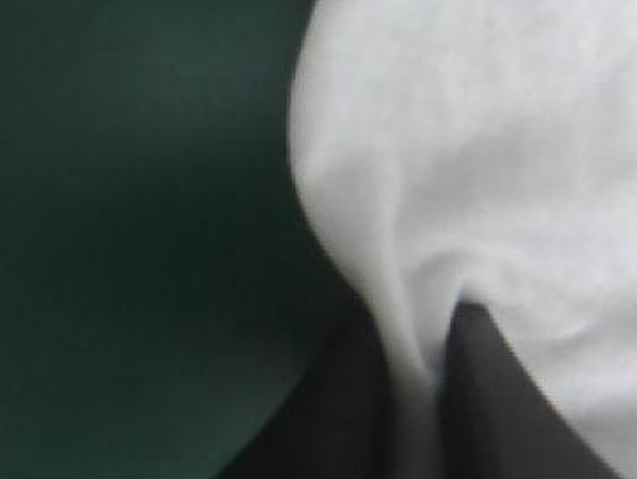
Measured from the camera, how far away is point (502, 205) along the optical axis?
0.429 feet

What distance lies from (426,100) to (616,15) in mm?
33

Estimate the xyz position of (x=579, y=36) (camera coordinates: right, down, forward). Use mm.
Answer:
(39, -31, 128)

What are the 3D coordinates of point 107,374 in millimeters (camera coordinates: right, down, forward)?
(-28, 18, 127)

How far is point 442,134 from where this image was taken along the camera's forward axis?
12.7 cm

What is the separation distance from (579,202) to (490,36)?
0.096ft

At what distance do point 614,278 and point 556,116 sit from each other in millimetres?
27

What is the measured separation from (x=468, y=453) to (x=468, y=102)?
56mm

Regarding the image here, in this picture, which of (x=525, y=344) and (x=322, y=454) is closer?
(x=322, y=454)

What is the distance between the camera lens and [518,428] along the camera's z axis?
8.8 cm

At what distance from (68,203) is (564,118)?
72 mm

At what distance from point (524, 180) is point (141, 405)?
0.208ft

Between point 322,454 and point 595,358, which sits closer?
point 322,454

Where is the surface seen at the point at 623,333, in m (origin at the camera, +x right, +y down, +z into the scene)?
(0.048, 0.015, 0.137)

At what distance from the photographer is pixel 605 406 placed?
5.54 inches

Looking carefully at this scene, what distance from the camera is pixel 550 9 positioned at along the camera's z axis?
12.7cm

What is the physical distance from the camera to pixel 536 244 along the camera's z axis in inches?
5.21

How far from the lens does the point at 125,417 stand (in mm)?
129

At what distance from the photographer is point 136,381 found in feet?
0.417

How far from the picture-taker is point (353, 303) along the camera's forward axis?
0.122 m
